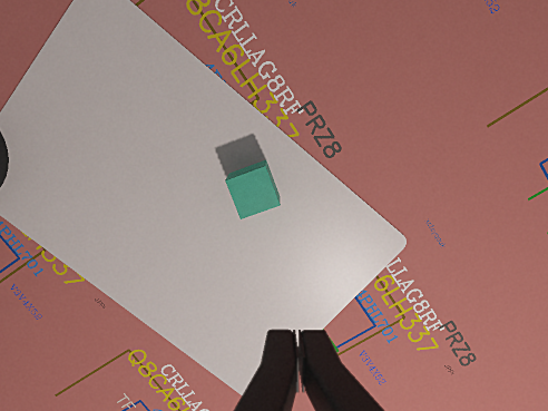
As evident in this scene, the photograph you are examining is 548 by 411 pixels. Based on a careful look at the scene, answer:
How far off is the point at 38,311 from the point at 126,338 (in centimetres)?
8.6

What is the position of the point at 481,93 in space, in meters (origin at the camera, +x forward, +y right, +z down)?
(0.329, 0.162, -0.088)

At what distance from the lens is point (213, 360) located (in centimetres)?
38.7

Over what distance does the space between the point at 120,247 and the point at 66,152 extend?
0.308 ft

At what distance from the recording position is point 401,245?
359 millimetres

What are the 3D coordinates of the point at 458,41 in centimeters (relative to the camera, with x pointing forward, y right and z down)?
(32.0, 14.0, -12.5)

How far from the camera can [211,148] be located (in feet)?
1.109

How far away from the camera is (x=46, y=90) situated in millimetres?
326

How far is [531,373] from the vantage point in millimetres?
391

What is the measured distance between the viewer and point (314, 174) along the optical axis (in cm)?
34.3

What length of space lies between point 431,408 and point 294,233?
219mm

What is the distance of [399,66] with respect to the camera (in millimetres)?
324

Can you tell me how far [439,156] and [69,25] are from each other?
313 millimetres

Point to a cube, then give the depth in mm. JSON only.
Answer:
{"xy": [253, 189], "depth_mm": 313}

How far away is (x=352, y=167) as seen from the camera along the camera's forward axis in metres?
0.344
